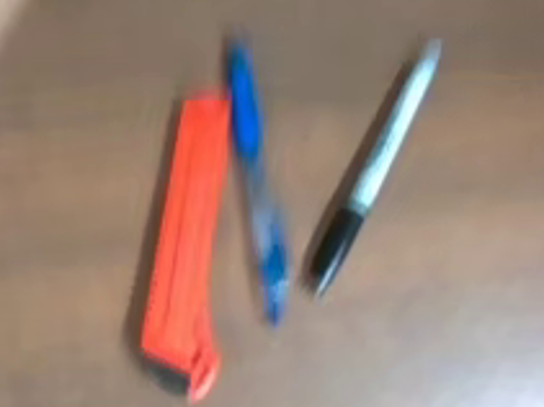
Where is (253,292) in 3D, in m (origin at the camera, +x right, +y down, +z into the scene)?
(-0.009, 0.045, 0.418)

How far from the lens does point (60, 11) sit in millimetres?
426

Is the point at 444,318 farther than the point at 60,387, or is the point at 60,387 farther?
the point at 444,318

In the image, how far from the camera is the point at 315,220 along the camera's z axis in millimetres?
428

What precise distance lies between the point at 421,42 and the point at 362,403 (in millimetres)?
193

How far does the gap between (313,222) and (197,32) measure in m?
0.115

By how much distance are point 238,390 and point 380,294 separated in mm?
87

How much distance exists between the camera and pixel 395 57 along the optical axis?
1.466ft

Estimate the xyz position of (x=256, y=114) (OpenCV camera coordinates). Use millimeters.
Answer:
(-7, -45, 426)

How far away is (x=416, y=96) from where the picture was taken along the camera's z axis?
0.437 metres

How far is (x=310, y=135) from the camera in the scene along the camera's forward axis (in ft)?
1.425

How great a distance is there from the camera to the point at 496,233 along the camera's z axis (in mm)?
440

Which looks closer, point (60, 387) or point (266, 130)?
point (60, 387)

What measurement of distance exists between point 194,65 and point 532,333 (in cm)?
22.4

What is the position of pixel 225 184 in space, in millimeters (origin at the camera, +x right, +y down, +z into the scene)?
(-23, -10, 425)

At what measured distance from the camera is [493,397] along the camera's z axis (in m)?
0.427

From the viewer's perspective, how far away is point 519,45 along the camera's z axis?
18.02 inches

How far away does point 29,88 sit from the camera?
16.47 inches

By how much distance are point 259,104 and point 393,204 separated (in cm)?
8.6

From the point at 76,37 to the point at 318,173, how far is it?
0.460 feet
